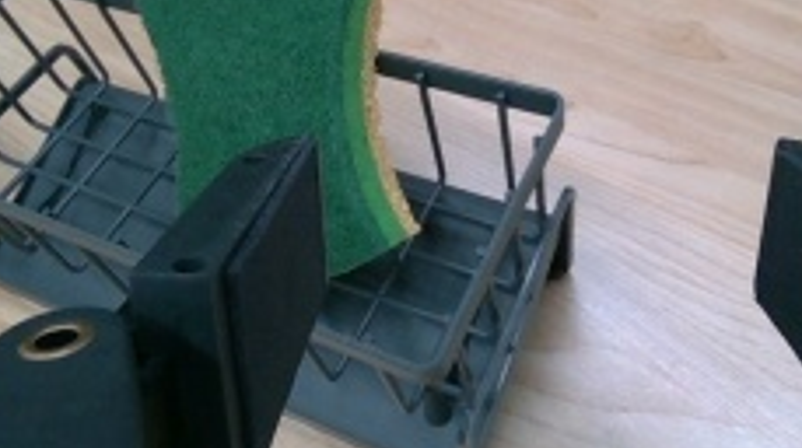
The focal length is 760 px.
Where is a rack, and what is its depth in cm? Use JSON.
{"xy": [36, 173], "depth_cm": 30.7}
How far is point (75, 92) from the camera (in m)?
0.326
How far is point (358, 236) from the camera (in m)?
0.222
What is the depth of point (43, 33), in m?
0.422
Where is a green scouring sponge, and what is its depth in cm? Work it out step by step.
Pixel: (257, 15)
Endpoints: (177, 126), (372, 101)
Size in the image = √((372 − 177)² + (126 − 101)²) = 197 px
Physical size ≈ 6.2 cm
Depth = focal length × physical size / size in the image = 760 × 6.2 / 197 = 23.9 cm
